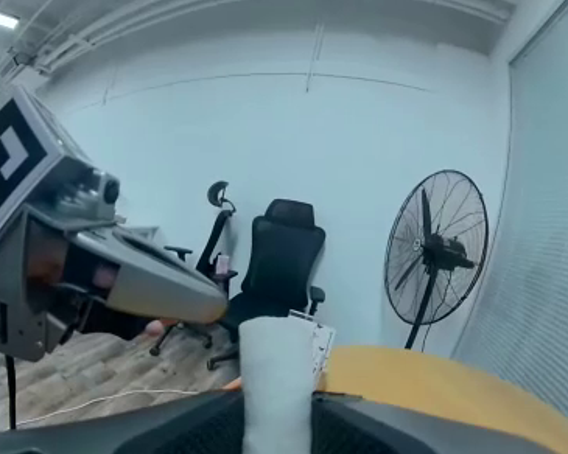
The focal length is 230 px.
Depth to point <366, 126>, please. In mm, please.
~1626 mm.
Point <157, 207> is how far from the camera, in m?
~2.124 m.
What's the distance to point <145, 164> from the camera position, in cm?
~217.9 cm.
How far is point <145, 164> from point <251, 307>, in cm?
~182.1 cm.
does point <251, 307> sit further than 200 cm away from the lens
No.
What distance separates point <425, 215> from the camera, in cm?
~116.2 cm.
